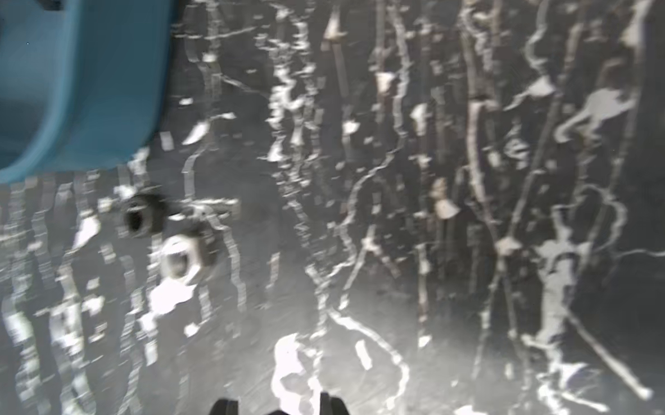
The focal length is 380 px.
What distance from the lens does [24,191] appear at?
239 millimetres

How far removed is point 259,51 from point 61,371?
0.747ft

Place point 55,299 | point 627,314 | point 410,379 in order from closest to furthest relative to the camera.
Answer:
point 627,314
point 410,379
point 55,299

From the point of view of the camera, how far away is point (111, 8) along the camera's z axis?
145 millimetres

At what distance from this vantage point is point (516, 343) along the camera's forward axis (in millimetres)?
144

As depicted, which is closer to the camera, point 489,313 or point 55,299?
point 489,313

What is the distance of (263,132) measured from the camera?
0.579 ft

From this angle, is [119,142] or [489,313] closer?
[489,313]

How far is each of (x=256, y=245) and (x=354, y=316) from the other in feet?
0.178

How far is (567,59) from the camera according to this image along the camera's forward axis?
0.139m

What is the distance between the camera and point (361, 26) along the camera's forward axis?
0.161 m

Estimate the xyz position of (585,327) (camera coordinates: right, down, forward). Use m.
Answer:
(0.082, 0.037, 0.138)

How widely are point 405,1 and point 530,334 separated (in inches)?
4.93

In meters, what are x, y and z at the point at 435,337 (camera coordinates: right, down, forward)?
(0.038, 0.047, 0.152)

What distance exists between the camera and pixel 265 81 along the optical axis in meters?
0.176

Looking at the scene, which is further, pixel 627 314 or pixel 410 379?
pixel 410 379

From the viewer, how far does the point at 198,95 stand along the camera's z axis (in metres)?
0.189

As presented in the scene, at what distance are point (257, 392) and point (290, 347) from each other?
2.9 centimetres

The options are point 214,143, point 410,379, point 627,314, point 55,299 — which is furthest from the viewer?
point 55,299

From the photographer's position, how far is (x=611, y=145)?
5.32 inches

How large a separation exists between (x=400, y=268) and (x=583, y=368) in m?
0.064

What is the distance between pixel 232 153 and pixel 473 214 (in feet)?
0.361

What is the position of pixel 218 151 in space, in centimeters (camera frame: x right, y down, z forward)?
(-5.9, -2.7, 18.5)
